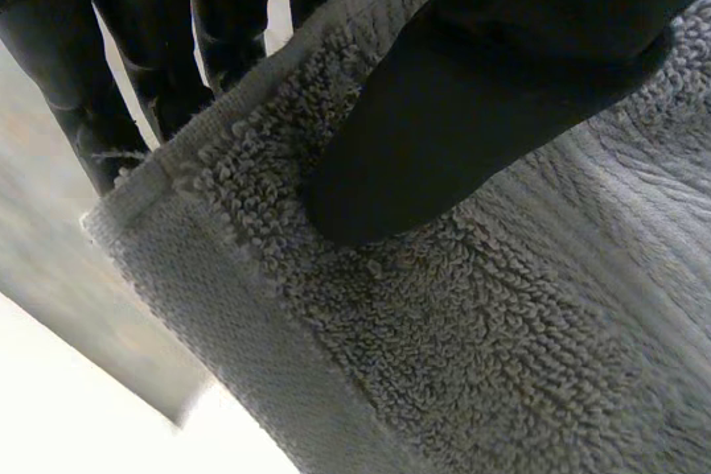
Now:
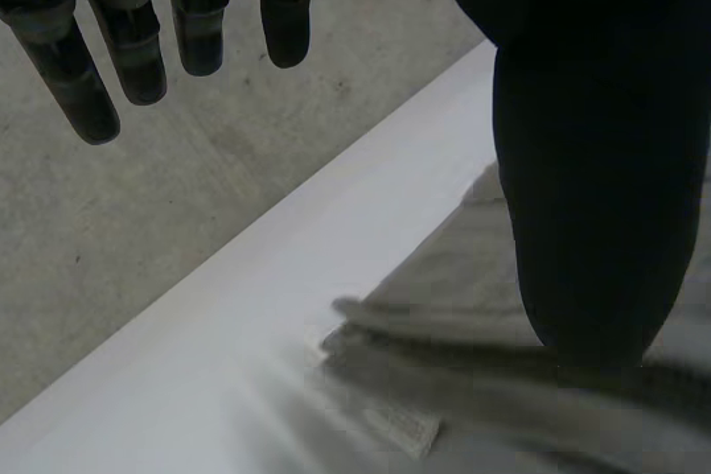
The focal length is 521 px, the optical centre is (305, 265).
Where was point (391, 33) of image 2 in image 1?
out of view
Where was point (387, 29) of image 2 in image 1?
out of view
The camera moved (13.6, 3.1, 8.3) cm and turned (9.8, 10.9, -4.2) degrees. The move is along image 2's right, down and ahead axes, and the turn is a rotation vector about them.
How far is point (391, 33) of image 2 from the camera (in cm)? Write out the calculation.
In image 1: out of view, so can't triangulate
Estimated depth ≈ 74.8 cm
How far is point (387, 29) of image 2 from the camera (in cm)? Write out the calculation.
In image 1: out of view, so can't triangulate
Estimated depth ≈ 74.5 cm
